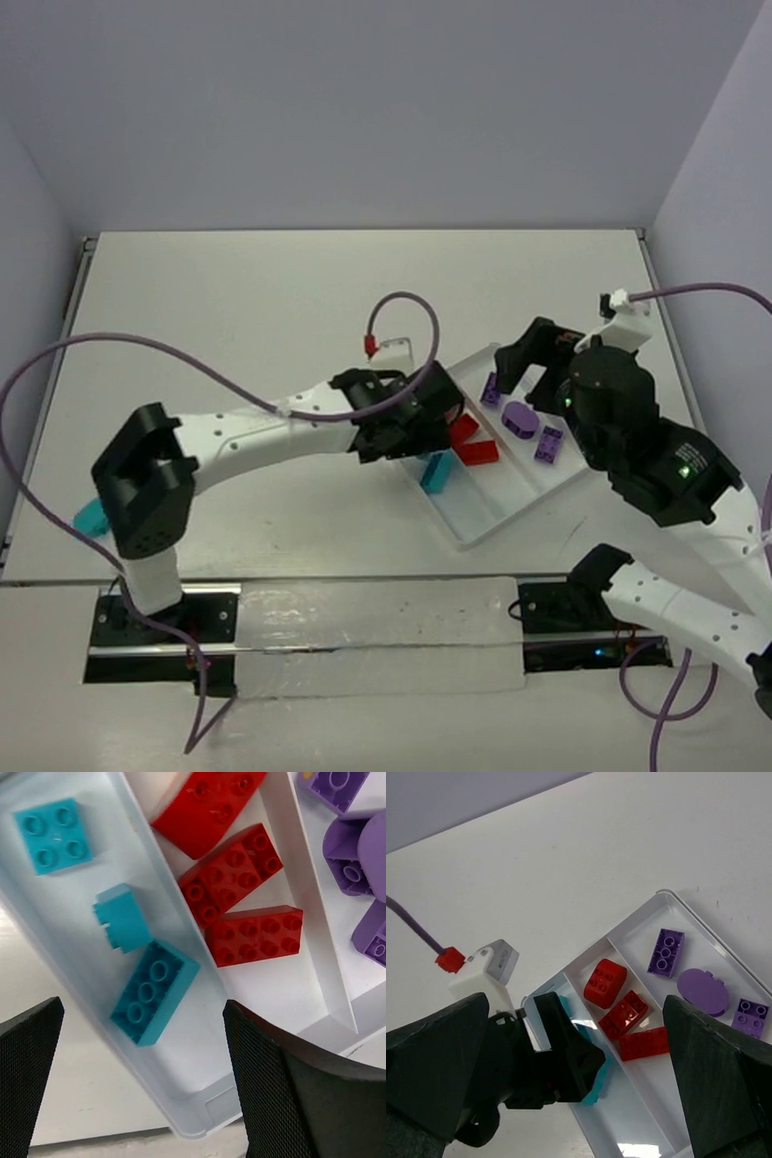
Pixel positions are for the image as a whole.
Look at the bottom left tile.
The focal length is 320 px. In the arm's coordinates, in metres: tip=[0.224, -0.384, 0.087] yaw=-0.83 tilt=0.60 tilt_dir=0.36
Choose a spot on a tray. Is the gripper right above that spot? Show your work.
Tray: pixel (179, 1070)
Going straight down, the gripper lands at: (122, 961)
Offset right in the image ≈ 0.045 m
Offset up in the image ≈ -0.096 m
Image right, in the arm's axes = (cos(yaw), sin(yaw)) = (cos(-0.83), sin(-0.83)) = (0.675, -0.738)
Image up, in the arm's axes = (-sin(yaw), cos(yaw)) = (0.738, 0.675)
Move = offset right × image right + offset up × image up = 0.045 × (0.675, -0.738) + (-0.096) × (0.738, 0.675) = (-0.040, -0.098) m
New position = tip + move = (0.224, -0.384) + (-0.040, -0.098) = (0.184, -0.482) m
Distance to move = √((-0.040)² + (-0.098)²) = 0.106 m
Lined up (within 0.02 m)? 0.106 ≥ 0.02, so no
